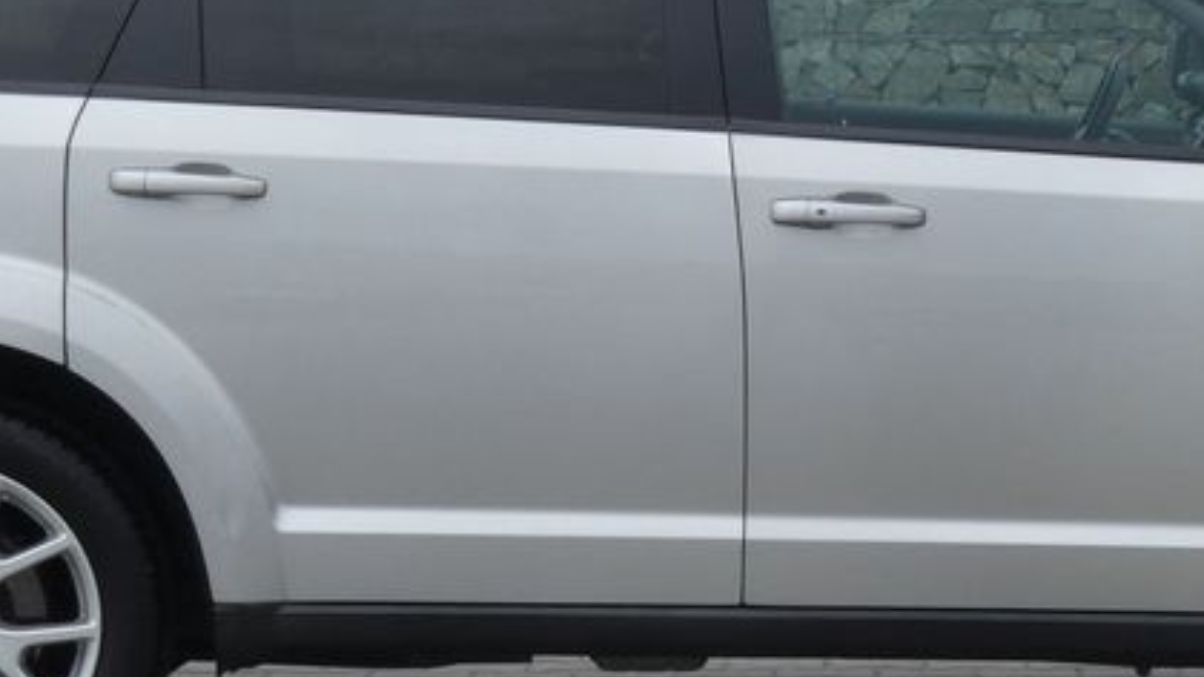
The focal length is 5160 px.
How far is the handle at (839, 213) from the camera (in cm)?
822.4
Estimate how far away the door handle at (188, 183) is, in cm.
817.6
